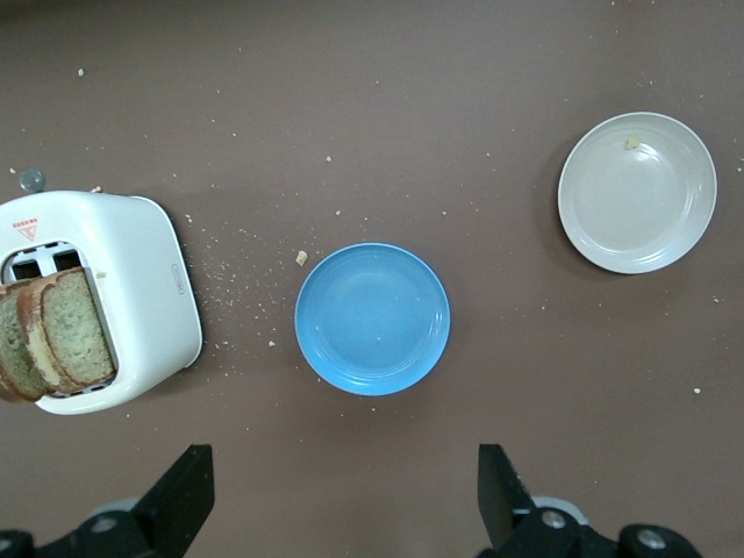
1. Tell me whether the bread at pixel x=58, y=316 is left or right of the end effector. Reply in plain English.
Left, that's it.
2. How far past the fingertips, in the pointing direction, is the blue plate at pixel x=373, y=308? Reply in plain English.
Approximately 16.8 in.
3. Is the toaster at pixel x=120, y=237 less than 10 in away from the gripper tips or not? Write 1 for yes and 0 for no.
0
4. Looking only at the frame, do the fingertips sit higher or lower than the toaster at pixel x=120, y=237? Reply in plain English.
The fingertips are lower in the frame.
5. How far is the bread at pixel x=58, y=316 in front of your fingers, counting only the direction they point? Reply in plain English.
Approx. 9.0 in.
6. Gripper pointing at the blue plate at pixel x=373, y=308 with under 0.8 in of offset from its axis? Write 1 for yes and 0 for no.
1
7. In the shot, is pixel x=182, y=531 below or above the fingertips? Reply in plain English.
In the shot, pixel x=182, y=531 is below the fingertips.
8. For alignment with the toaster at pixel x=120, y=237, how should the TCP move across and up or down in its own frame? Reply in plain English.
Shift 9.8 in to the left and 3.3 in up.
